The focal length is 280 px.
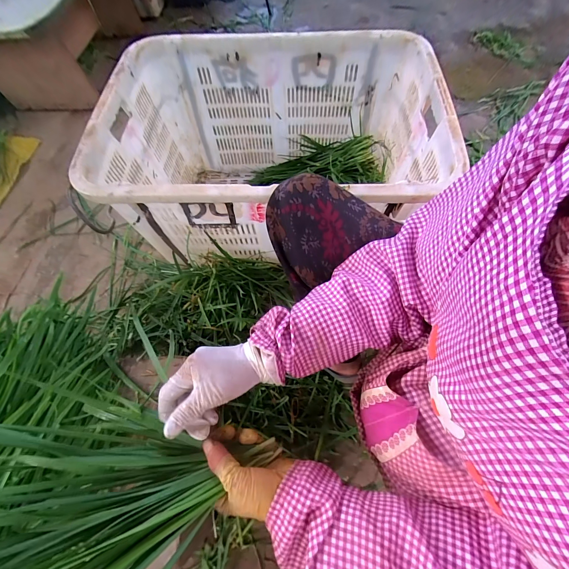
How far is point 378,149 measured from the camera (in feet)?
2.732

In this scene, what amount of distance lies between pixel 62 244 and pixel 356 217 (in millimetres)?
893

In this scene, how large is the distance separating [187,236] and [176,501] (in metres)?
0.462

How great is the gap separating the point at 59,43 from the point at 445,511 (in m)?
1.397

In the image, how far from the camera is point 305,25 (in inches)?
57.73

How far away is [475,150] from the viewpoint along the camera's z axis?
927 millimetres

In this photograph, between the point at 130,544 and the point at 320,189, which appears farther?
the point at 320,189

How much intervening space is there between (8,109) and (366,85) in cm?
130.5

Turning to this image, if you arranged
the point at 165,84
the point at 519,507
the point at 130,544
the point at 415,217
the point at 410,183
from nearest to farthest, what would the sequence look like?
the point at 519,507 → the point at 130,544 → the point at 415,217 → the point at 410,183 → the point at 165,84

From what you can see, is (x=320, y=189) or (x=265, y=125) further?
(x=265, y=125)

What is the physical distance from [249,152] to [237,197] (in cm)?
53.3

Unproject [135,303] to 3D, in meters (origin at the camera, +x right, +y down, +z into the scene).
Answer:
(-0.389, 0.050, 0.732)

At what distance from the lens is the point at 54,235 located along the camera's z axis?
84.9 cm

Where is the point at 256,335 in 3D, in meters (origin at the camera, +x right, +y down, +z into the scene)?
(-0.031, 0.057, 0.310)

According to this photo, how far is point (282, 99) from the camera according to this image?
2.474 feet

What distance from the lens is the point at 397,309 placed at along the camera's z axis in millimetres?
323

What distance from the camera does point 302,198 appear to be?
35.8cm

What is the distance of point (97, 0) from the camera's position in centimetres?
111.0

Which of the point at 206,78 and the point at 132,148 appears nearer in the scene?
the point at 132,148

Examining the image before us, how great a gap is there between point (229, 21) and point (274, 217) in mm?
1406

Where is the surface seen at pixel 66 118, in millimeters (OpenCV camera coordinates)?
(-809, -618, 1039)

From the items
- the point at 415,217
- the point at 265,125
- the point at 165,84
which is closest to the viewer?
the point at 415,217

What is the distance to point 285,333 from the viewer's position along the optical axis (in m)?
0.314
